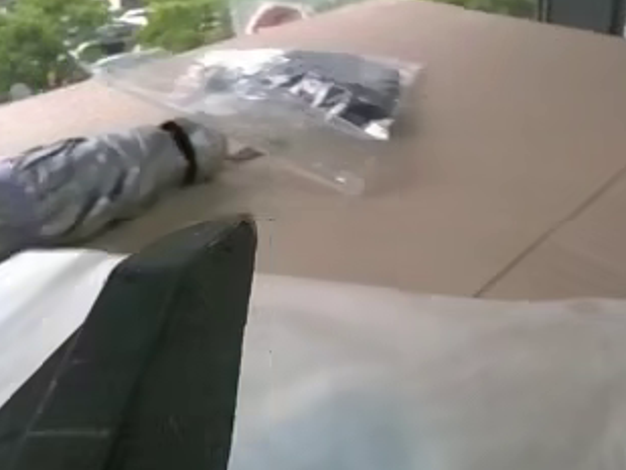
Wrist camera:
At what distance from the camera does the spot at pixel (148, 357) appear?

It's about 0.069 m away.

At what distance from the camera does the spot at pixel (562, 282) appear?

It's about 0.338 m away.

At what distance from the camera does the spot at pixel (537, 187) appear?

It's about 0.422 m away.

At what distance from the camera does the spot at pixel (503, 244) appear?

It's about 0.371 m away.

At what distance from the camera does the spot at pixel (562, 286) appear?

It's about 0.336 m away.

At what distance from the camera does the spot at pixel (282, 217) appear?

It's about 0.404 m away.

